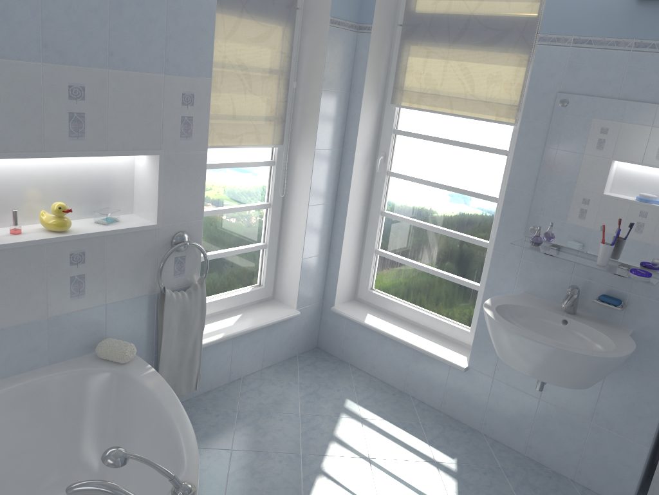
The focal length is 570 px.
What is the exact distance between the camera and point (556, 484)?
277cm

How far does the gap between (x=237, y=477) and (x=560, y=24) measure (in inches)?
97.8

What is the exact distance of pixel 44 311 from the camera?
2.32 m

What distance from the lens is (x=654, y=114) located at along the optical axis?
2360 mm

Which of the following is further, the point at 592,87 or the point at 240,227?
the point at 240,227

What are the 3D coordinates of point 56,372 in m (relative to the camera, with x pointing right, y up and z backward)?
(-1.13, -0.52, -2.36)

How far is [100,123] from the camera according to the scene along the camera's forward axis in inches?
89.5

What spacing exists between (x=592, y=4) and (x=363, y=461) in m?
2.31

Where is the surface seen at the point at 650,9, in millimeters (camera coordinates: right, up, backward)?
(1307, 966, -2324)

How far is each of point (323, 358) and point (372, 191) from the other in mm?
1124

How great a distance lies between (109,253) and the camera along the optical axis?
2465mm

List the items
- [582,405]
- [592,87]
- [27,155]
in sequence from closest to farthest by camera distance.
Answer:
[27,155] → [592,87] → [582,405]

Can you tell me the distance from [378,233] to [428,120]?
0.77m

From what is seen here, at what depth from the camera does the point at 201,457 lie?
104 inches

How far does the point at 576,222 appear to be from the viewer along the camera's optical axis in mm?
2625

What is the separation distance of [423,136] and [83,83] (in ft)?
6.15

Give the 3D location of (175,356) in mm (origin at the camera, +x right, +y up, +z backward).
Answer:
(-765, -541, -2831)

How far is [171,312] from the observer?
2.73 metres

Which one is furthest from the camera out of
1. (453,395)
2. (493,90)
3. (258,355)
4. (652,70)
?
(258,355)

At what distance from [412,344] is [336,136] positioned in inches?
51.0

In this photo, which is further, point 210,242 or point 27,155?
point 210,242

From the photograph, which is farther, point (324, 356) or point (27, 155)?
point (324, 356)

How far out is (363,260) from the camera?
12.2ft
